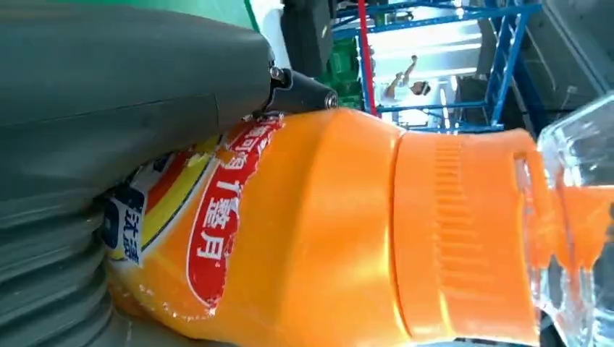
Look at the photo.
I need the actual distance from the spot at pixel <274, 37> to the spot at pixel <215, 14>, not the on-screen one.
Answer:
Approximately 29.2 cm.
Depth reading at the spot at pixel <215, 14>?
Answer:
Approximately 55.2 cm.
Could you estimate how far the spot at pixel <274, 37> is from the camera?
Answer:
Approximately 82.3 cm.
